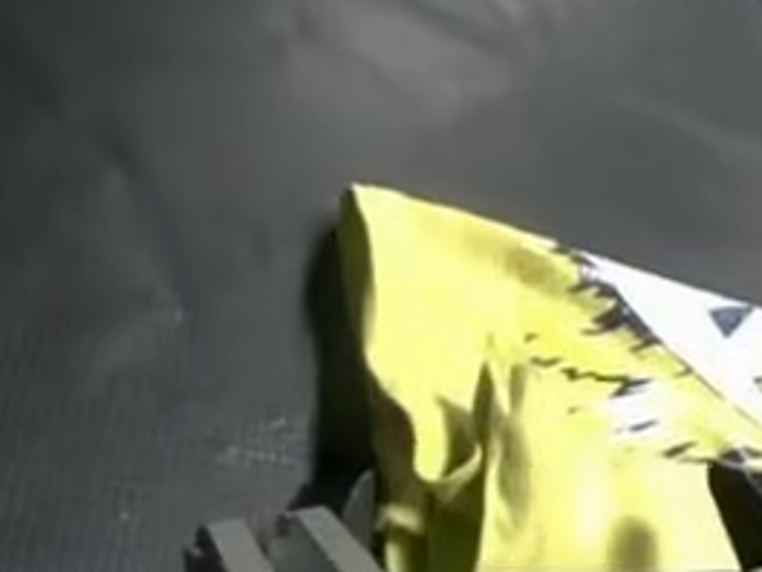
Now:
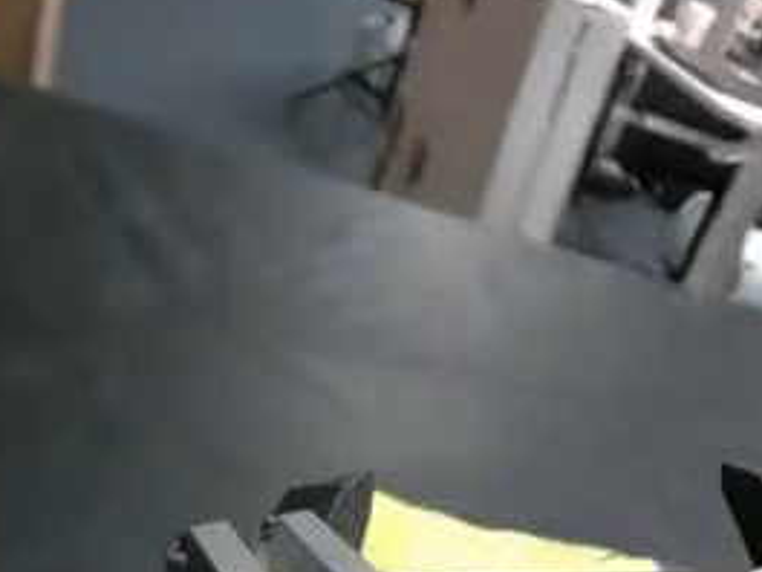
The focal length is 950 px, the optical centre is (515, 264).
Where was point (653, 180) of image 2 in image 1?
out of view
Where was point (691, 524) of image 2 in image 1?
out of view
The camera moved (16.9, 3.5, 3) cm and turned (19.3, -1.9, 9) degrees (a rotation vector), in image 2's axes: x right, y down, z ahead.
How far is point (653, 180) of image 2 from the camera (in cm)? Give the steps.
Same point in image 1: out of view, so can't triangulate
Depth ≈ 410.4 cm
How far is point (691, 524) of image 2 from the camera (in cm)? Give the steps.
Same point in image 1: out of view, so can't triangulate
Depth ≈ 38.7 cm
